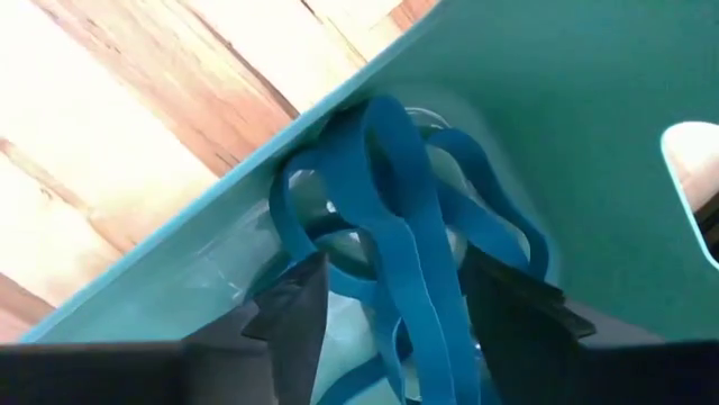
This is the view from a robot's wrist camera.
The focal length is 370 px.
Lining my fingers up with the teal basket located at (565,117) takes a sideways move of 0.057 metres right.
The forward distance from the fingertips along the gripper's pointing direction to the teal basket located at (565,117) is 0.030 metres.
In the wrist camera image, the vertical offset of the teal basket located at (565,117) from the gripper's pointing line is 0.039 metres up.
